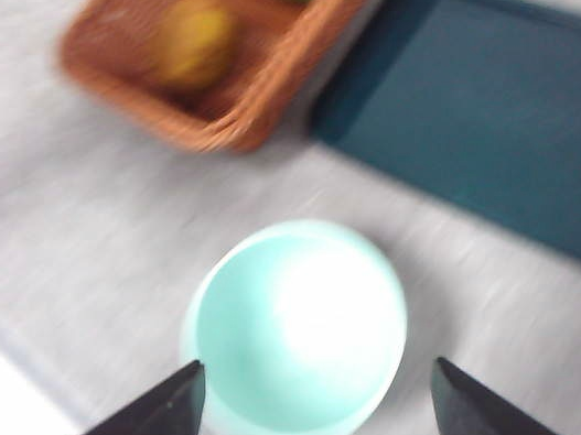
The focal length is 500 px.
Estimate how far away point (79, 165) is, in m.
0.417
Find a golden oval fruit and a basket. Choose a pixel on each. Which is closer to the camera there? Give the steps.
Golden oval fruit: at (190, 43), depth ≈ 35.6 cm
Basket: at (245, 112), depth ≈ 31.0 cm
Comparison: 31.0 < 35.6
Closer to the camera: basket
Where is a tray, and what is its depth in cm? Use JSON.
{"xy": [507, 116], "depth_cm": 32.2}
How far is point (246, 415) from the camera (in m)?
0.264
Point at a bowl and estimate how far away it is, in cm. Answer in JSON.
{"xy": [294, 336], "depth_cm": 31.8}
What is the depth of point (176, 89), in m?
0.406
